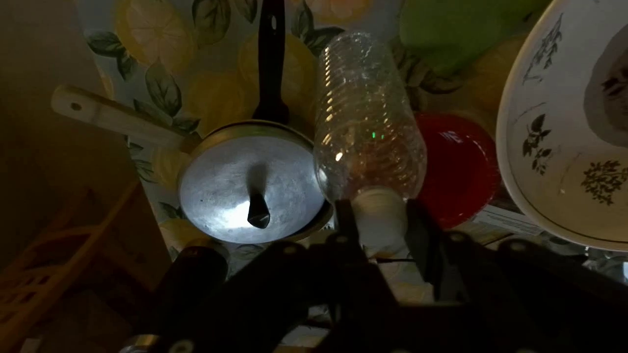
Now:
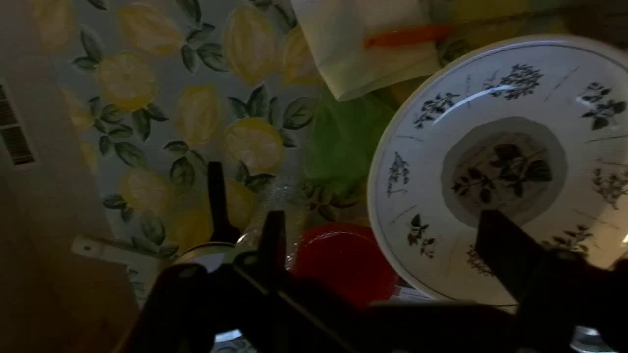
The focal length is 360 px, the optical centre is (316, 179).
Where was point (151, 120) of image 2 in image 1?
out of view
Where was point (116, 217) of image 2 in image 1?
[110, 69]
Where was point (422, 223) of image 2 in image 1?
[543, 128]
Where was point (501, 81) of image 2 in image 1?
out of view
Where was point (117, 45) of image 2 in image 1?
out of view
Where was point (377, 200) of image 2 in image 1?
[516, 87]
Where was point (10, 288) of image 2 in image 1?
out of view
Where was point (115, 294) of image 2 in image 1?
[100, 165]
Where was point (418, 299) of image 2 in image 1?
[496, 219]
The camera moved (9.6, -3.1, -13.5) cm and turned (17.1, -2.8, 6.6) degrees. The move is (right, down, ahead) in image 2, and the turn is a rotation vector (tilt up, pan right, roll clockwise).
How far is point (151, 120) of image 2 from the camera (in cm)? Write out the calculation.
Same point in image 1: out of view, so can't triangulate
Depth by eye: about 47.9 cm
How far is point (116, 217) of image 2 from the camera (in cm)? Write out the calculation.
Same point in image 1: (110, 69)
Lens distortion: small
With the camera's turn undone = (110, 69) rotated by (-17.1, 2.8, -6.6) degrees = (135, 202)
Parallax in x = 135 - 116 = 19 px
Pixels from centre = 135 - 316 = -181 px
Depth = (focal length * move right - pixels from centre * move ahead) / parallax = (360 * 9.6 - (-181) * (-13.5)) / 19 = (3456 - 2443.5) / 19 = 1012.5 / 19 = 53.3 cm
